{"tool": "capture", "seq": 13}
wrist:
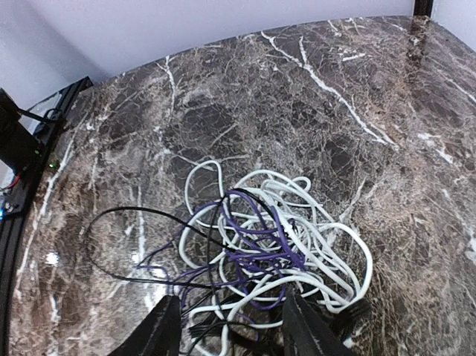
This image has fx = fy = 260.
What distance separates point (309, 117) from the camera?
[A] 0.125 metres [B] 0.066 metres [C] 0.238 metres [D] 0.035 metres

[C] 0.238 metres

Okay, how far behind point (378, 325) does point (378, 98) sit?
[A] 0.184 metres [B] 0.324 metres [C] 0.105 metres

[C] 0.105 metres

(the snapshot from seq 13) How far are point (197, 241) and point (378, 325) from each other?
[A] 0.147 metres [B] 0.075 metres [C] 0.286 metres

[A] 0.147 metres

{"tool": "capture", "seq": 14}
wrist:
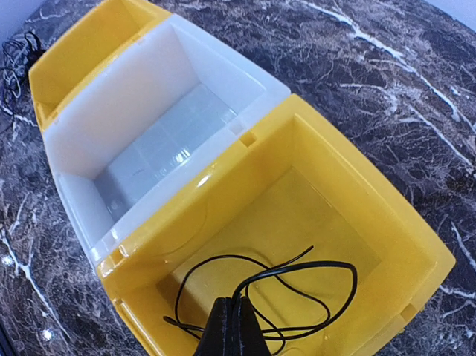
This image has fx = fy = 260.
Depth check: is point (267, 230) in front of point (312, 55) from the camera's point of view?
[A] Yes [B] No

[A] Yes

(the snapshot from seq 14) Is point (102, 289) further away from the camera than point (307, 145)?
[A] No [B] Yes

[B] Yes

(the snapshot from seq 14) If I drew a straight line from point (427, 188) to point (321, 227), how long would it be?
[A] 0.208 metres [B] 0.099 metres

[B] 0.099 metres

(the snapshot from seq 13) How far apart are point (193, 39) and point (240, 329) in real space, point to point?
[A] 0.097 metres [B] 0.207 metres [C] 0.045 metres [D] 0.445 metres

[D] 0.445 metres

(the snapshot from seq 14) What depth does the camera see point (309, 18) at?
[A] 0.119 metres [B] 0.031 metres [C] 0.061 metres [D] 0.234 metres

[D] 0.234 metres

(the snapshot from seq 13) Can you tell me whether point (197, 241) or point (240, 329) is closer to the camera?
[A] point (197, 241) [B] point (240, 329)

[B] point (240, 329)

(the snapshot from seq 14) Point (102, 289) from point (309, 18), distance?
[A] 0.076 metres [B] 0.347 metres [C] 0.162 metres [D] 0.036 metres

[B] 0.347 metres

